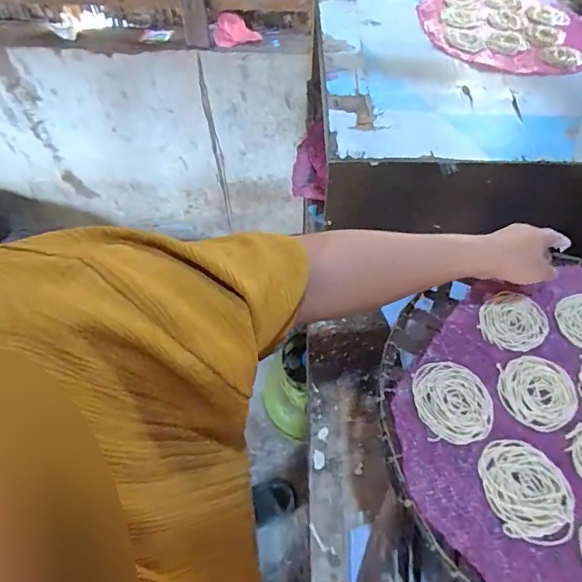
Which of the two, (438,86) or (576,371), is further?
(438,86)

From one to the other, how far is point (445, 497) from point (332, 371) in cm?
30.4

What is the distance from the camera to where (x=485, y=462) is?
0.429m

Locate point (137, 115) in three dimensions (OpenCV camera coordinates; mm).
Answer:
(-444, -516, 1332)

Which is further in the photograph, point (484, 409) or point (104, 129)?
point (104, 129)

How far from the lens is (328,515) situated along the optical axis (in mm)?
599

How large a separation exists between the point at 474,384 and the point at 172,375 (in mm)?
318

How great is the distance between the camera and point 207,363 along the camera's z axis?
0.876ft

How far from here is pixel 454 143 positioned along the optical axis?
631 millimetres

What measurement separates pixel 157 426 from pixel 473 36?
33.81 inches

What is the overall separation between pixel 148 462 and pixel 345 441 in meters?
0.431

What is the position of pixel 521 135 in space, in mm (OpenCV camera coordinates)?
(341, -232, 651)

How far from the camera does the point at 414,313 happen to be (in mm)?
514

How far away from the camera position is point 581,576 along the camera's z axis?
1.259ft

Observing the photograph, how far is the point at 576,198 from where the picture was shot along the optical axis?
570mm

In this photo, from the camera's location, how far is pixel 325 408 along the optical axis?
2.205ft

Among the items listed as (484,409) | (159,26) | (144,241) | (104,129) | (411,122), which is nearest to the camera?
(144,241)

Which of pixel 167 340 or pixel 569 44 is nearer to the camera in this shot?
pixel 167 340

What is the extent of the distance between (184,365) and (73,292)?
0.068 m

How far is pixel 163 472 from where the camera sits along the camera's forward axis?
278 mm

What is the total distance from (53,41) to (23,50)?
8.3 centimetres

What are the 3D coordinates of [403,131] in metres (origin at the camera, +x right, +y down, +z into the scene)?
(0.162, -0.231, 0.645)

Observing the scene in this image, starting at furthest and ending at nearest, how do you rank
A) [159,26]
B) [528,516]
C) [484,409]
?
[159,26] > [484,409] > [528,516]
